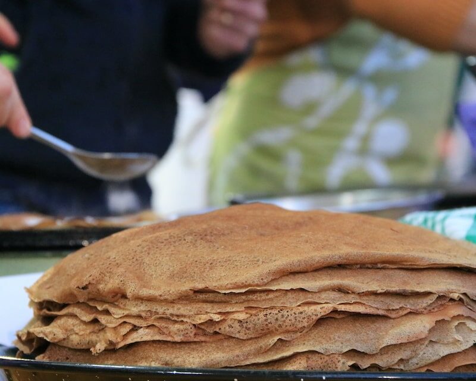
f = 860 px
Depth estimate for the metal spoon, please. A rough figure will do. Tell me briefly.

Approximately 81cm.

